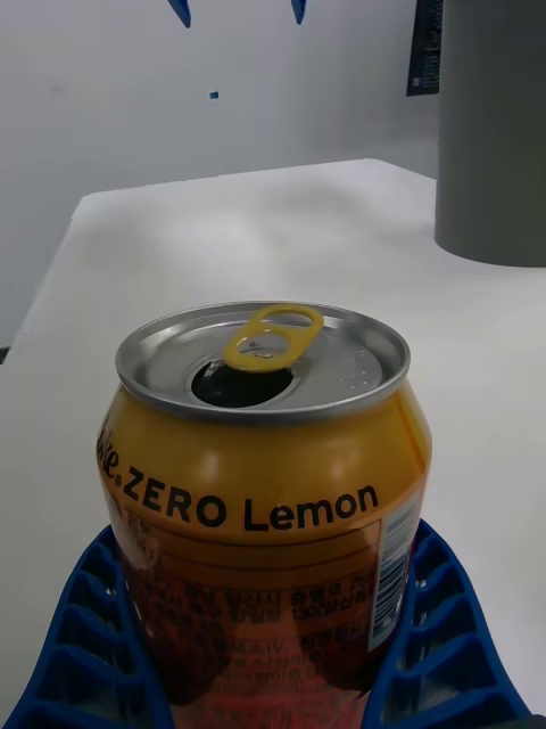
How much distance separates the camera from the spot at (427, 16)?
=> 1.410 meters, roughly.
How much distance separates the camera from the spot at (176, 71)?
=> 1.424 meters, roughly.
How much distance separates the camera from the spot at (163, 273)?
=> 0.496 meters, roughly.
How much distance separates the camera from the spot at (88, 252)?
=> 0.582 meters, roughly.
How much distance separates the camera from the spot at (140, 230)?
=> 0.649 meters, roughly.
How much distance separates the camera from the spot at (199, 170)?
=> 1.605 meters, roughly.
